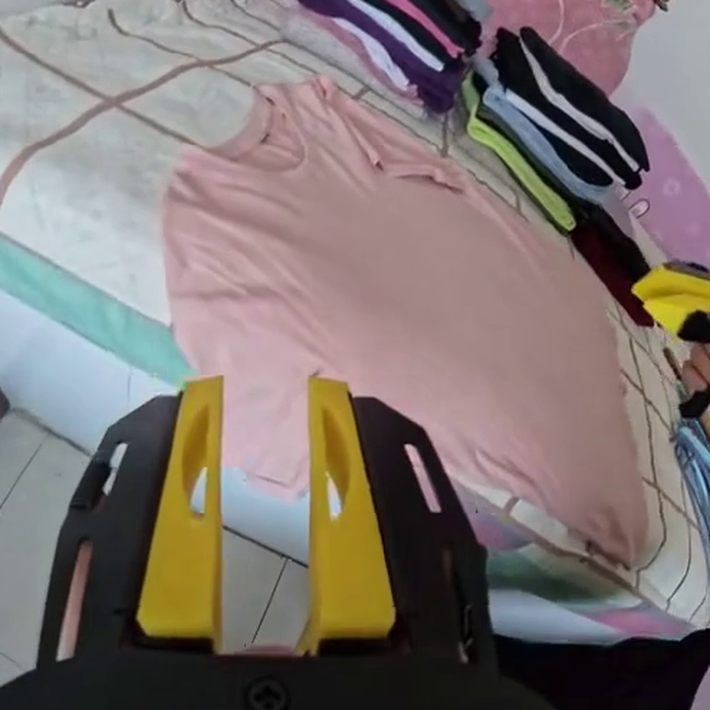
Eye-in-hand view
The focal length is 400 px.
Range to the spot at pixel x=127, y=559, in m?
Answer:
Estimated at 0.059 m.
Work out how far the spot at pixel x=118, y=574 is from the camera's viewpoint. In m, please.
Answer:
The spot at pixel x=118, y=574 sits about 0.056 m away.
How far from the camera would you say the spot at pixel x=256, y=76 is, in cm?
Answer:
Somewhere near 53.5 cm.
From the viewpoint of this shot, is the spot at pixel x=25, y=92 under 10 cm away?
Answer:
No.
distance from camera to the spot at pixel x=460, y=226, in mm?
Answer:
I'd estimate 575 mm.
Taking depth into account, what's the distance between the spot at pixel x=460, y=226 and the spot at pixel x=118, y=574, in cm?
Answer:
roughly 59.9 cm
